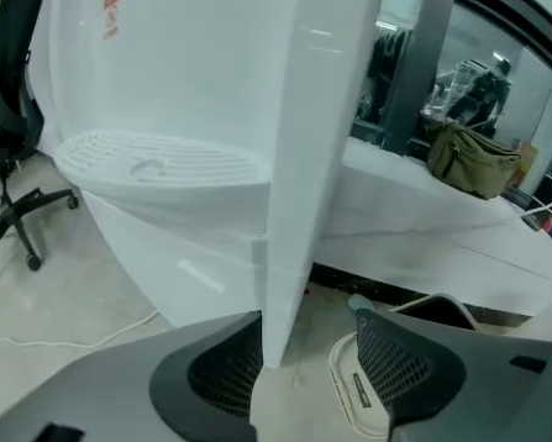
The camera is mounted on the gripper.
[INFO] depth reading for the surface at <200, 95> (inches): 3.7
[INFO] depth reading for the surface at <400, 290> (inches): 17.3
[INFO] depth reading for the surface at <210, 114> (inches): 3.9
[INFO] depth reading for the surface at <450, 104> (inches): 18.6
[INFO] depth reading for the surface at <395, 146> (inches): 18.1
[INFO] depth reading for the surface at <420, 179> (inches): 13.6
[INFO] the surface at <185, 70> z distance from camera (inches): 3.5
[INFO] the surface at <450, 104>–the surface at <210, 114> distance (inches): 36.1
